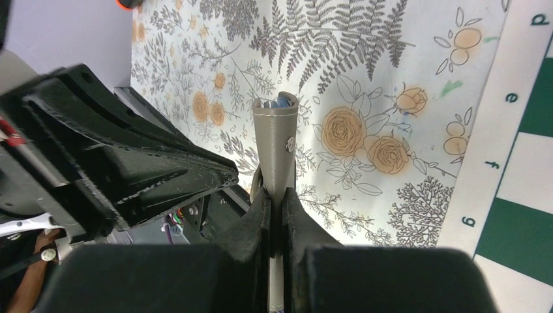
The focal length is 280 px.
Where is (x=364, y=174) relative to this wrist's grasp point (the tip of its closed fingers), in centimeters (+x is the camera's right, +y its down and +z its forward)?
(6.6, -0.7, 6.4)

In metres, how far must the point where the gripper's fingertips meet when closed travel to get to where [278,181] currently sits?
0.03

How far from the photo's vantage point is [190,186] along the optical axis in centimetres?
19.4

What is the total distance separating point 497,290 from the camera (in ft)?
0.53

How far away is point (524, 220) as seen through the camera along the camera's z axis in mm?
149

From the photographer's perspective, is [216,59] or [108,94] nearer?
[108,94]

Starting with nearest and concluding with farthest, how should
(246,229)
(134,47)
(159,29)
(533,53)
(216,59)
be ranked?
(246,229)
(533,53)
(216,59)
(159,29)
(134,47)

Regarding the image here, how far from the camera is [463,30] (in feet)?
0.52

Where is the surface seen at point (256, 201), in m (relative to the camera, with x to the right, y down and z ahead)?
(-0.010, 0.018, 0.121)

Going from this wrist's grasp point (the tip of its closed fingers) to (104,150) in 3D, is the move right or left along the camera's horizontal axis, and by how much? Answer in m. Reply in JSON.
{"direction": "left", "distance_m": 0.104}

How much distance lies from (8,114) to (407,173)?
0.22 meters

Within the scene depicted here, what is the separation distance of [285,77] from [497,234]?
193 millimetres

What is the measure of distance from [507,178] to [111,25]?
26.21 inches

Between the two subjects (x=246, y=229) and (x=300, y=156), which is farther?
(x=300, y=156)

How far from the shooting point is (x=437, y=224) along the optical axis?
0.594 feet

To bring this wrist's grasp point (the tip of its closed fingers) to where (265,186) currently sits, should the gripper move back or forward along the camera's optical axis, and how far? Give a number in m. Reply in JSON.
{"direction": "back", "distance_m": 0.019}

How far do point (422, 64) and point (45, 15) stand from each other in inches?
24.08

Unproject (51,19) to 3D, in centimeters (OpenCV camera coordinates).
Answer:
(-40.0, -24.7, 49.0)

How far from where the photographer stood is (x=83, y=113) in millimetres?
153

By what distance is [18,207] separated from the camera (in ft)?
0.54

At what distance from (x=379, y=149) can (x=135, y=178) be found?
0.17m

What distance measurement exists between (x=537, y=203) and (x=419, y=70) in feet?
0.32

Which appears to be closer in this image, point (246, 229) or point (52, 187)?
point (246, 229)

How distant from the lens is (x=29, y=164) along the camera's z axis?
14.5 cm

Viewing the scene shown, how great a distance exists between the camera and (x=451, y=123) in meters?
0.17

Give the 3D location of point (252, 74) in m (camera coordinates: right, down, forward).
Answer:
(-0.027, -0.087, 0.287)

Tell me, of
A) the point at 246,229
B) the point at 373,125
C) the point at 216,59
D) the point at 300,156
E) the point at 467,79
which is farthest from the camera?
the point at 216,59
